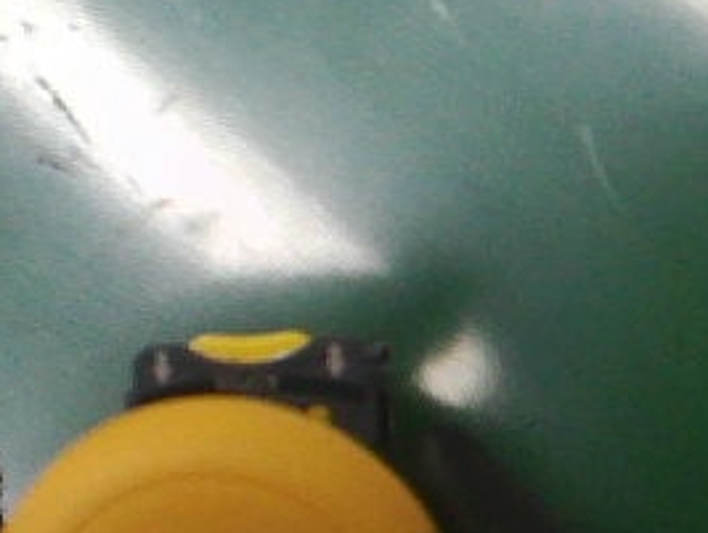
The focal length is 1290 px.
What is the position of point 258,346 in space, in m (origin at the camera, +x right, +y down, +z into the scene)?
(-0.009, 0.007, 0.117)

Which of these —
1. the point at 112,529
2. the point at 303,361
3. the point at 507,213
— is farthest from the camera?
the point at 507,213

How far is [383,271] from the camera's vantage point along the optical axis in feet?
0.609

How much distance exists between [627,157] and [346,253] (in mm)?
41

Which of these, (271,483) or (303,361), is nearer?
(271,483)

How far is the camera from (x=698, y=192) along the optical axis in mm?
184

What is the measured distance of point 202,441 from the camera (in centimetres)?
9.2

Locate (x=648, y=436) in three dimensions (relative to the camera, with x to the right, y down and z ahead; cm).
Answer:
(4.0, 2.3, 18.4)

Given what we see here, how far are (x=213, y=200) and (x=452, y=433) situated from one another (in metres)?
0.078

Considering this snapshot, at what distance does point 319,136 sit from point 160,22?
0.094 feet

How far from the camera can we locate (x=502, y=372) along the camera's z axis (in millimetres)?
185

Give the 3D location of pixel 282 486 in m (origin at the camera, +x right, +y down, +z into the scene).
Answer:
(-0.005, 0.015, 0.091)

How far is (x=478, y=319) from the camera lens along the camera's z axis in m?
0.185

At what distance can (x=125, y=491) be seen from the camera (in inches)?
3.57

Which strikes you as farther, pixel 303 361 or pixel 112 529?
pixel 303 361

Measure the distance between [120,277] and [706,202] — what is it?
8.2 centimetres

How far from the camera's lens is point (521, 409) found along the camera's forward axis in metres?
0.185

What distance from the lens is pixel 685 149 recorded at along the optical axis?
0.184 meters

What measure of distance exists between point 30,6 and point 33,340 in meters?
0.049

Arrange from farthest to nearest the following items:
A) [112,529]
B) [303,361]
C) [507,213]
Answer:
1. [507,213]
2. [303,361]
3. [112,529]

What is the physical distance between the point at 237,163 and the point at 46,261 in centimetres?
3.1

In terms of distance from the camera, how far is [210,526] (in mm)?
90
